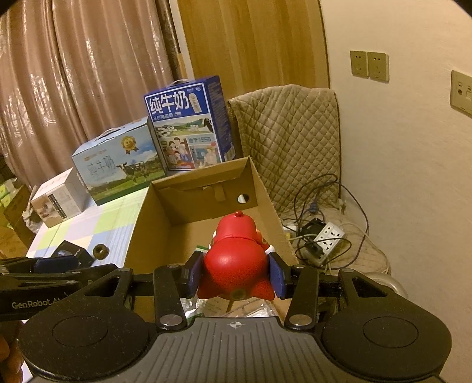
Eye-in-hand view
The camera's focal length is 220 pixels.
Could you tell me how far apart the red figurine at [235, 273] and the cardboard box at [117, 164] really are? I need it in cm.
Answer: 63.1cm
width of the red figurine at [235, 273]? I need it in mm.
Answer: 36mm
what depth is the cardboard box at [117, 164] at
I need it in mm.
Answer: 605mm
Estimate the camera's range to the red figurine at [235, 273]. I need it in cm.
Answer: 11.8cm
